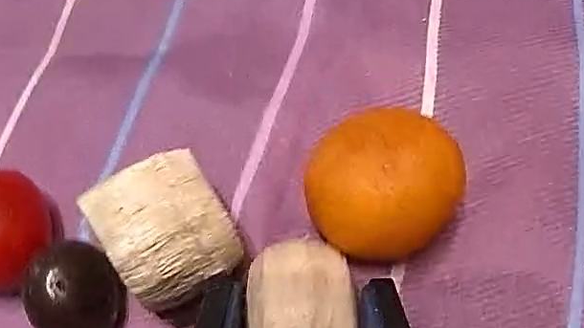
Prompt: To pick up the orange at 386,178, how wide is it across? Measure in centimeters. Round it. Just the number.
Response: 3

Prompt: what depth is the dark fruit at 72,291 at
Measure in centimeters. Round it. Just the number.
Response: 12

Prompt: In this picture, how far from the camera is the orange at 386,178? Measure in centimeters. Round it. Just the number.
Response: 11

